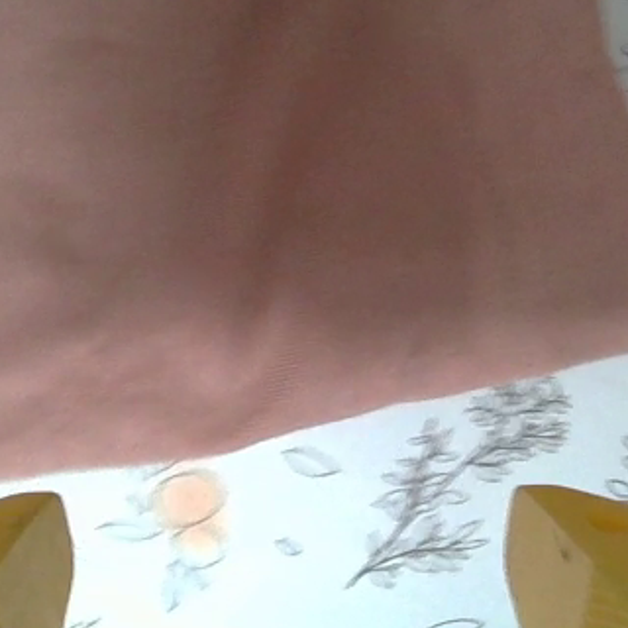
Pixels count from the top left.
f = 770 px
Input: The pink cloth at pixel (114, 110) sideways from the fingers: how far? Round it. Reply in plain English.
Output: The left/right displacement of the pink cloth at pixel (114, 110) relative to the tool tip is 1 in left.
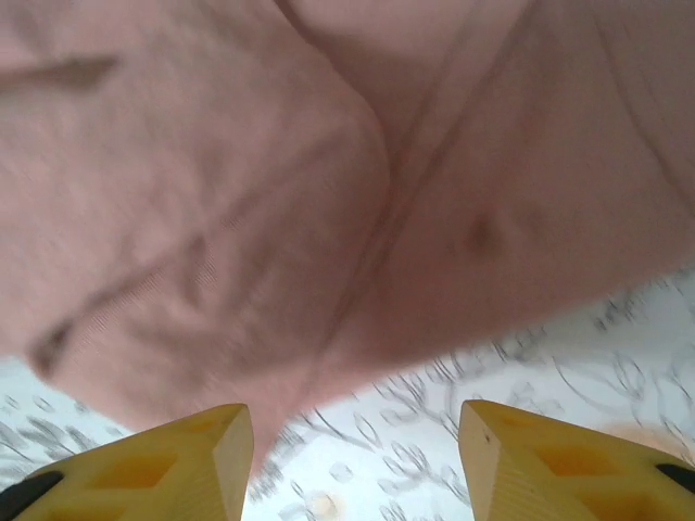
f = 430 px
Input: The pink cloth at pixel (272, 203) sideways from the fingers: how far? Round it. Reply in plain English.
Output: The left/right displacement of the pink cloth at pixel (272, 203) relative to the tool tip is 1 in left.
